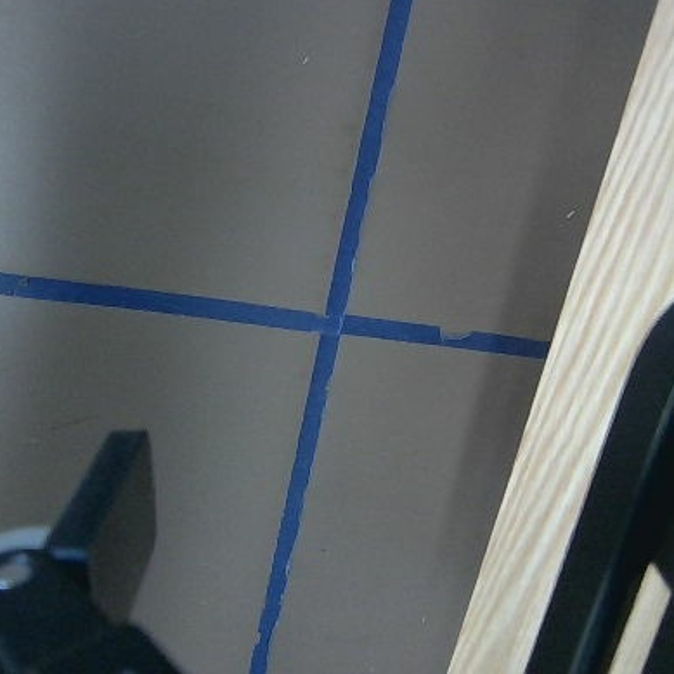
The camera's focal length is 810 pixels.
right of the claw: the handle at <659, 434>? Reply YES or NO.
YES.

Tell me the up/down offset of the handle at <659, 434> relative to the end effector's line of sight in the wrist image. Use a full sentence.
Looking through the wrist camera, the vertical separation between the gripper's forward line and the handle at <659, 434> is 20 millimeters up.

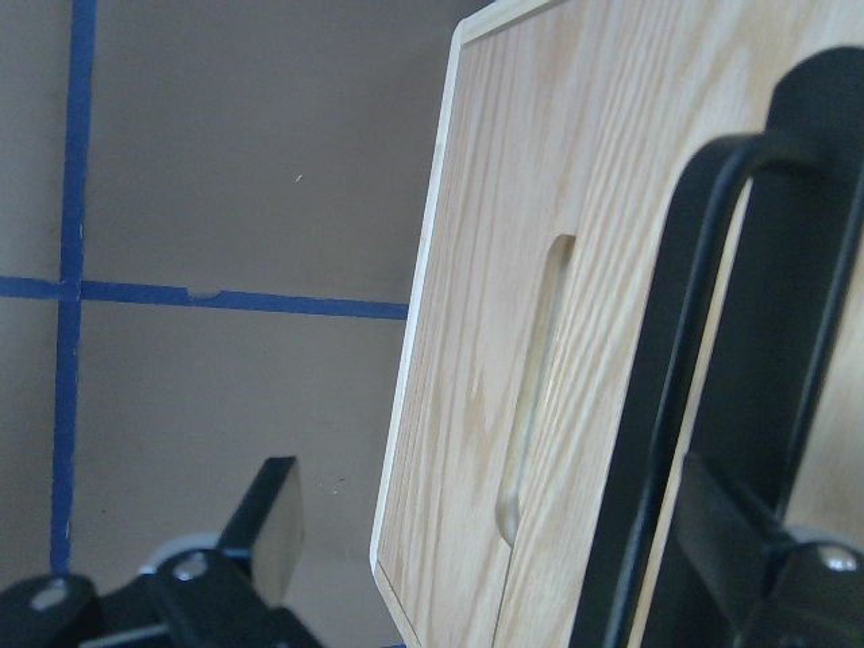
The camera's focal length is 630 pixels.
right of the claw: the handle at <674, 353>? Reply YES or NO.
YES.

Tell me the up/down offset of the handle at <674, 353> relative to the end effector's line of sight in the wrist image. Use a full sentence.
Looking through the wrist camera, the vertical separation between the gripper's forward line and the handle at <674, 353> is 37 millimeters up.

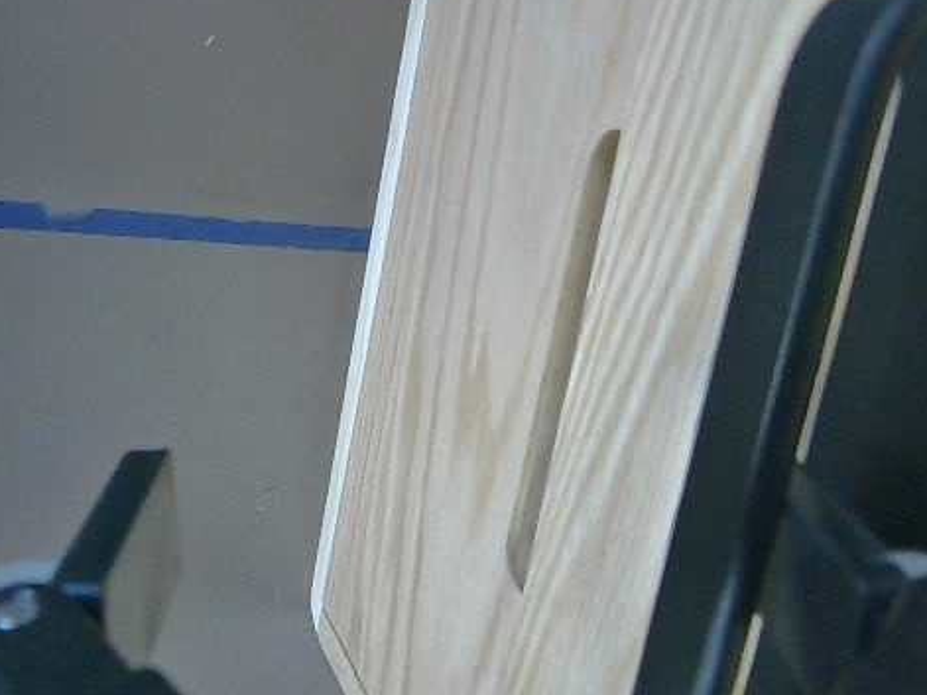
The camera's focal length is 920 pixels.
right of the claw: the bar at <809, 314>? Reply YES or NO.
YES.

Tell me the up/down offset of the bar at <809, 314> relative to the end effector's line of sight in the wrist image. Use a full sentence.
Looking through the wrist camera, the vertical separation between the gripper's forward line and the bar at <809, 314> is 39 millimeters up.

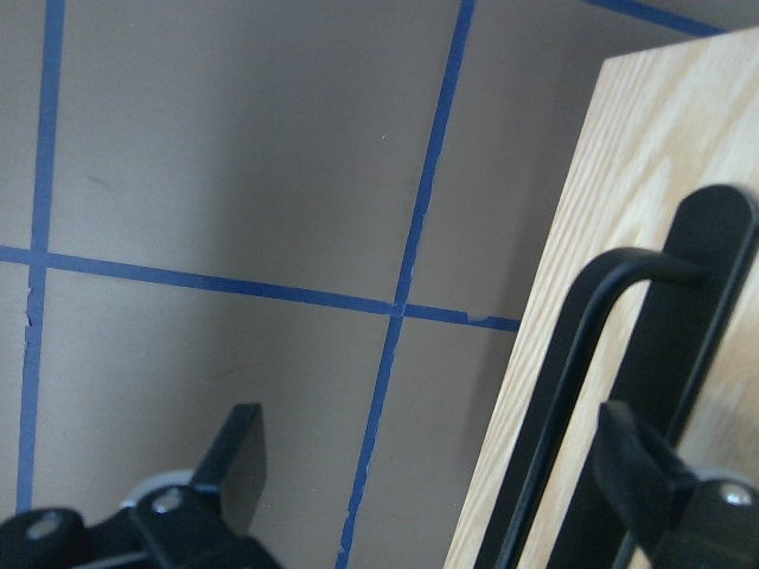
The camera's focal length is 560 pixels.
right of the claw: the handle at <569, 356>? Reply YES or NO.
YES.

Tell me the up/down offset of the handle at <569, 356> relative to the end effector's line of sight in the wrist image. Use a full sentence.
Looking through the wrist camera, the vertical separation between the gripper's forward line and the handle at <569, 356> is 22 millimeters up.

